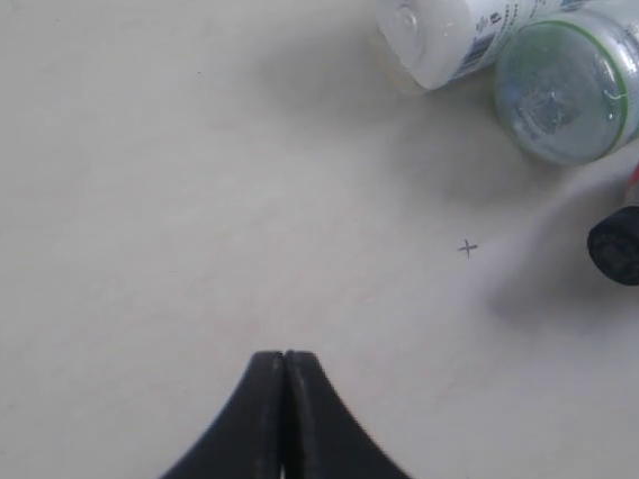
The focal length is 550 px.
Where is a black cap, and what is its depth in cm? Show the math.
Pixel: (617, 241)
Edges: (616, 211), (616, 281)
Apparent size = 281 - 211 = 70 px
True size ≈ 2.9 cm
Distance from the camera = focal length * true size / apparent size = 550 * 2.9 / 70 = 22.8 cm
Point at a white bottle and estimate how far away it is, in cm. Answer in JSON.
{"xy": [441, 39], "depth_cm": 25.2}
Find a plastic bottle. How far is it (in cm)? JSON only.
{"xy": [572, 68], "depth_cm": 23.8}
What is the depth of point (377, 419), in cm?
23.3
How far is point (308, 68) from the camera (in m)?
0.292
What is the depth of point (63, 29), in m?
0.286
